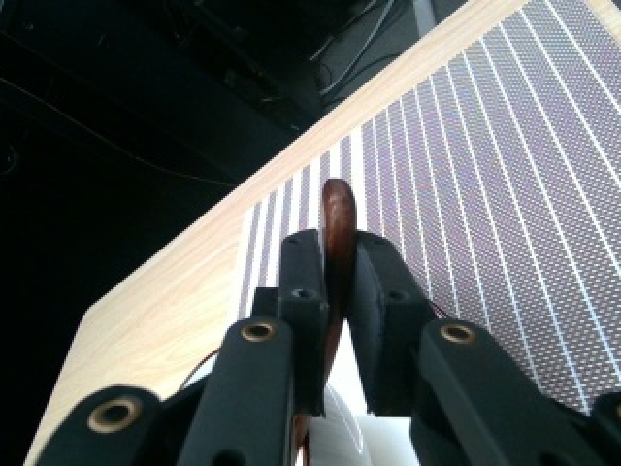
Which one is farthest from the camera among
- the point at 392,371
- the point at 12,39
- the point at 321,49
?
the point at 321,49

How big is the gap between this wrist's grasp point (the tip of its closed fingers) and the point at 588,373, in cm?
11.0

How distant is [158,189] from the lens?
1.519m

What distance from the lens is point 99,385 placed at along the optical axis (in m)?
0.509

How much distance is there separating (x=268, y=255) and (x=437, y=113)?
0.168m

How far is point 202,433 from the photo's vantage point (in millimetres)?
48

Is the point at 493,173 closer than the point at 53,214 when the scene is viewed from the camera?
Yes

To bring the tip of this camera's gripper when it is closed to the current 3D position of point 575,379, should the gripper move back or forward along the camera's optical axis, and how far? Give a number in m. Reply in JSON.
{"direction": "forward", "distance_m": 0.040}

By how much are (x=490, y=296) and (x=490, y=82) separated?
0.136 meters

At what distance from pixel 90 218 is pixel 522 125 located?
1429 mm

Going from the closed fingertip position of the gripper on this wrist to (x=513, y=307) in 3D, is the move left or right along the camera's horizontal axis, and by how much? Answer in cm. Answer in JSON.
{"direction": "right", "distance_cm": 8.2}

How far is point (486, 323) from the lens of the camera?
0.186 metres

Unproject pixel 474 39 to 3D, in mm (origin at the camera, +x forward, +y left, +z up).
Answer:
(283, -108, 128)

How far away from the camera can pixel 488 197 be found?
217 millimetres

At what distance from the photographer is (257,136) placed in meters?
1.555

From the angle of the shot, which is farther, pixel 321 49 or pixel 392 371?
pixel 321 49

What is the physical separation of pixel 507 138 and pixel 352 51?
6.044 feet

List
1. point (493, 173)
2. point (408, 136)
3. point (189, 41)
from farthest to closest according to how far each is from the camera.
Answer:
point (189, 41), point (408, 136), point (493, 173)

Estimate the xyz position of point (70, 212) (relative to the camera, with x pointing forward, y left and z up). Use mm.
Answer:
(1328, 778, 66)

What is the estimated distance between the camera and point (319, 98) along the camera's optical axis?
1.832 meters

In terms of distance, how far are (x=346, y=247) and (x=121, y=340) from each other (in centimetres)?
51.2

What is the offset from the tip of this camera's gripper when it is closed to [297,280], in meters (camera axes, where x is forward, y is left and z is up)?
(-0.031, 0.006, -0.003)

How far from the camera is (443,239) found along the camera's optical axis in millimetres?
225

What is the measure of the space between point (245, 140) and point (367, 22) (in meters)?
0.876

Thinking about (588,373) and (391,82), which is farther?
(391,82)

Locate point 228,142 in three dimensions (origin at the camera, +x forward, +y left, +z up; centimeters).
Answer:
(153.1, 30.2, 33.0)

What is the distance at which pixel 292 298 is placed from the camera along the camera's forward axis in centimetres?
7.5
